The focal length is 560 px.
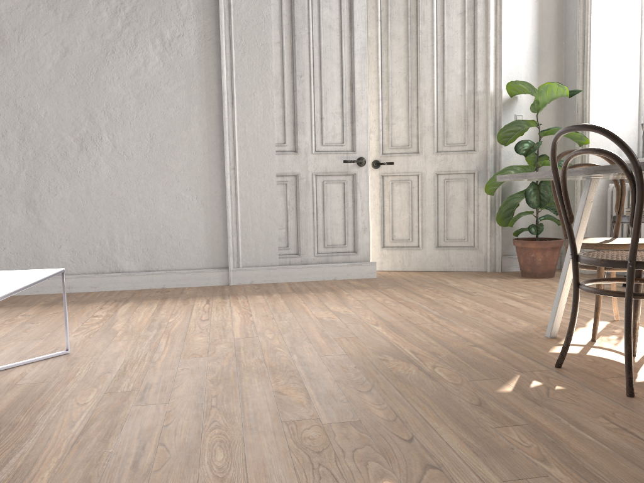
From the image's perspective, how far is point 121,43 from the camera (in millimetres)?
4275

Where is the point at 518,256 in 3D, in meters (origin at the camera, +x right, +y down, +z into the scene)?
(1.63, 0.09, 4.62)

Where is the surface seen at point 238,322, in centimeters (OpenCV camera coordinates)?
(-47, 43, 313)

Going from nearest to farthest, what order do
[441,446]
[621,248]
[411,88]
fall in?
1. [441,446]
2. [621,248]
3. [411,88]

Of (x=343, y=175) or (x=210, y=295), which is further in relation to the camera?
(x=343, y=175)

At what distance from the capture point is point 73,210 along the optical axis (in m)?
4.31

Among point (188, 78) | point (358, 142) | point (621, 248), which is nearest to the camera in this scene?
point (621, 248)

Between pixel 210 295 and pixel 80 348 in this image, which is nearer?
pixel 80 348

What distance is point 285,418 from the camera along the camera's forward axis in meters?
1.75

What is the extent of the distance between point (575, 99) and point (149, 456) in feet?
15.1

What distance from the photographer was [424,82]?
16.3 ft

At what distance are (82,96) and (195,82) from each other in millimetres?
857

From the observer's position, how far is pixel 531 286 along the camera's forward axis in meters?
4.14

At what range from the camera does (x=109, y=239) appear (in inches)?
172

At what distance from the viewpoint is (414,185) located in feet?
16.6

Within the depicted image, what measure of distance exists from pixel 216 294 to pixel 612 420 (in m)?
2.96

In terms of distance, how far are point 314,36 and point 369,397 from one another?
3.48m

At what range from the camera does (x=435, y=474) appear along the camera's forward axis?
4.51 ft

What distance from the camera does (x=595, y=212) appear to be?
15.4ft

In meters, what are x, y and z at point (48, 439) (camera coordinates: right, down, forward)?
(-0.80, 0.57, 1.63)

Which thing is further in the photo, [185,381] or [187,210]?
[187,210]

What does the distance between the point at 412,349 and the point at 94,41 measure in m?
3.42

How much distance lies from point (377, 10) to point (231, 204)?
2209 mm
